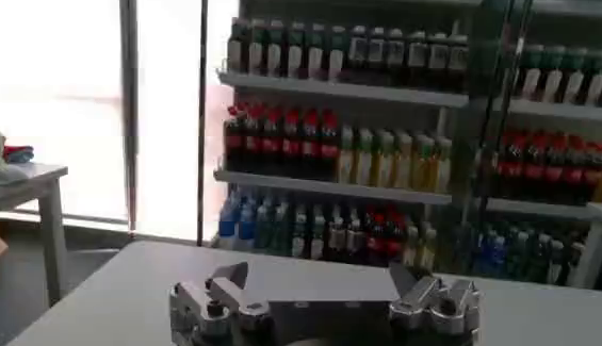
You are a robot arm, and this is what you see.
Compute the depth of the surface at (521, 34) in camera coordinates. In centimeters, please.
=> 108.2
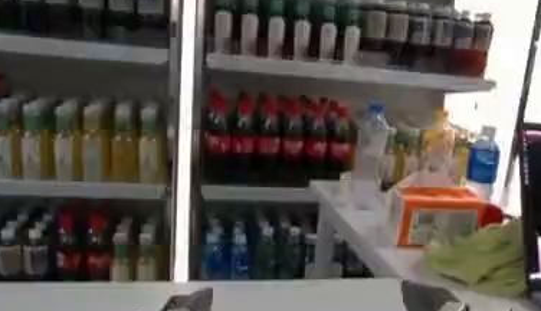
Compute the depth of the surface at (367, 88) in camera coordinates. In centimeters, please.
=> 172.0
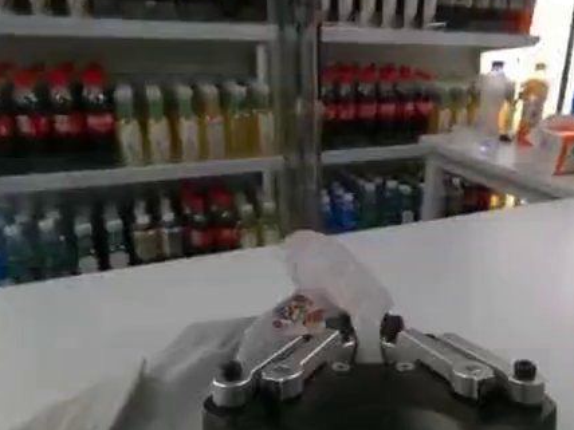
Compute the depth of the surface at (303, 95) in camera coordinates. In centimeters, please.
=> 116.9
